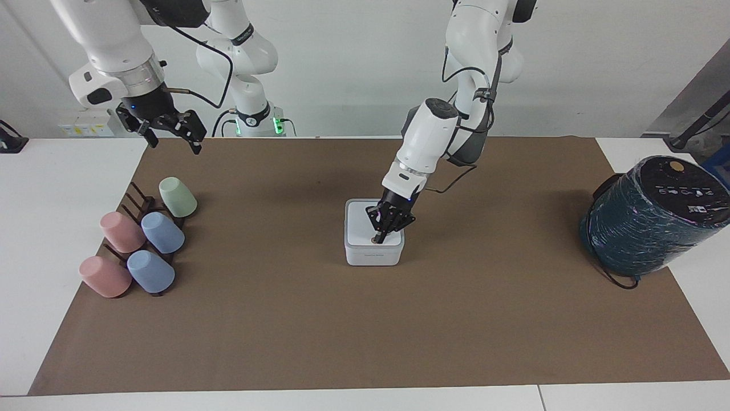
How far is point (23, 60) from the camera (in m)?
1.628
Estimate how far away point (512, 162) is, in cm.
118.1
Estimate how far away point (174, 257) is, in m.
0.949
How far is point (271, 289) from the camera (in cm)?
90.8
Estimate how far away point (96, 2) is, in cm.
44.4
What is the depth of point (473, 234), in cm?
102.0
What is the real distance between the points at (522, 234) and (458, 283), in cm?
25.7
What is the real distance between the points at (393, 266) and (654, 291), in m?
0.702
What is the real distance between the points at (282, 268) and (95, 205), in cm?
61.5
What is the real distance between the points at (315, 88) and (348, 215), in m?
1.131
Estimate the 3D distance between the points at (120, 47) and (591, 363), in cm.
111.1
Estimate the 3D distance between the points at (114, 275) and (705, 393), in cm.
140.4
